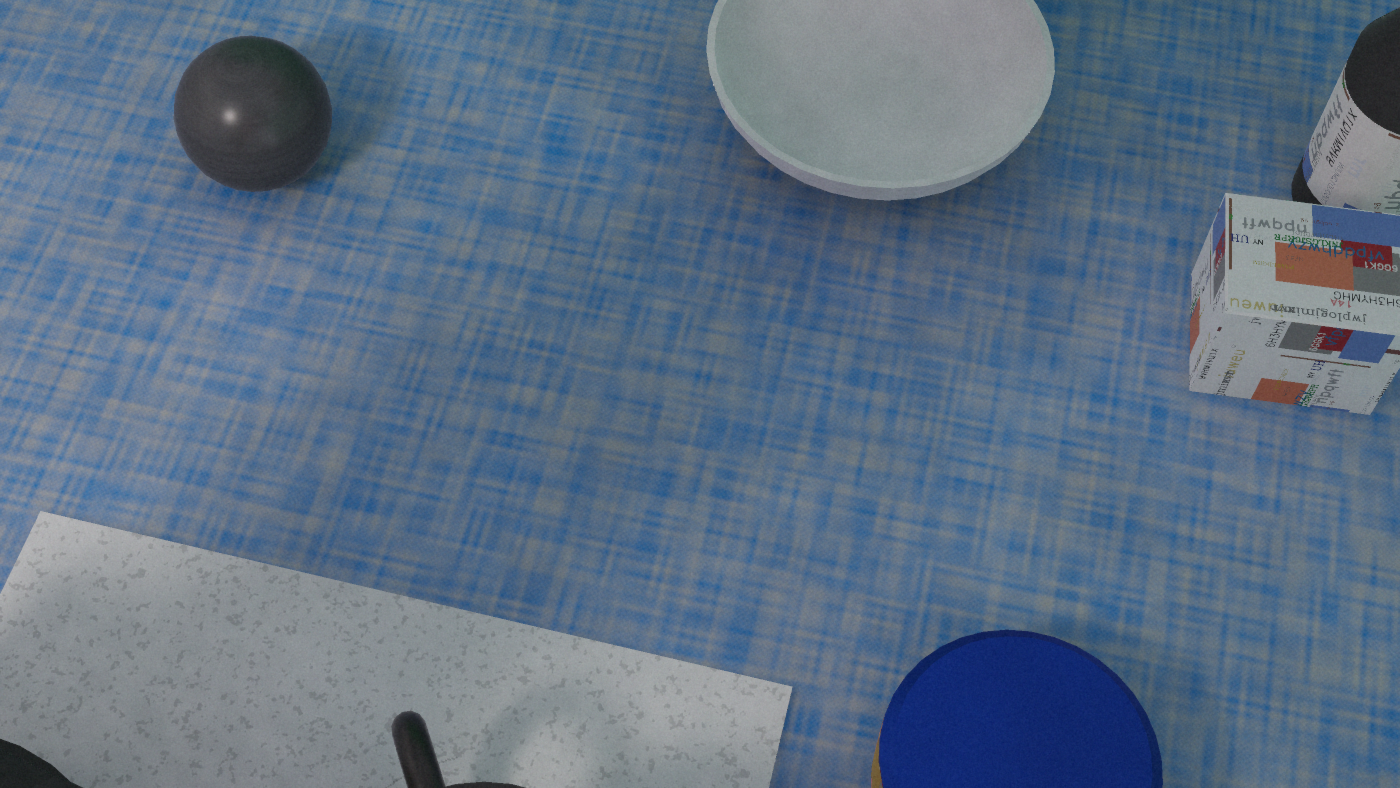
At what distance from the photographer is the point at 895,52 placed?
29.18 inches

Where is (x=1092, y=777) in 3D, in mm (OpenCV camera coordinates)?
(116, 114, 554)

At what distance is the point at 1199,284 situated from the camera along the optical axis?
67.3 centimetres

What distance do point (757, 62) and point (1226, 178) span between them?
0.609 ft

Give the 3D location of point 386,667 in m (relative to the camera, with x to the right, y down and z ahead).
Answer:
(-0.101, 0.088, 0.604)

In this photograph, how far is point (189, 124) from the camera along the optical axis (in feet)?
2.190

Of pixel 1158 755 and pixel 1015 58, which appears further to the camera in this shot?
pixel 1015 58

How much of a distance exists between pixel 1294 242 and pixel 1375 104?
5.6 cm

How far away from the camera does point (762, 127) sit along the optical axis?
27.99 inches

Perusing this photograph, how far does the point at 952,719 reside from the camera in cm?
56.3

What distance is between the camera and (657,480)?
64.4cm

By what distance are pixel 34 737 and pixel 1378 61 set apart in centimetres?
49.6

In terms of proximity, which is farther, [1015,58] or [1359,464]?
[1015,58]

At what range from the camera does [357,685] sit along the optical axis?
1.970ft

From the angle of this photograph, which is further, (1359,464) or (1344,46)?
(1344,46)

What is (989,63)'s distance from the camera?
2.392ft

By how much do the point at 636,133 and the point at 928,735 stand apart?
0.276m
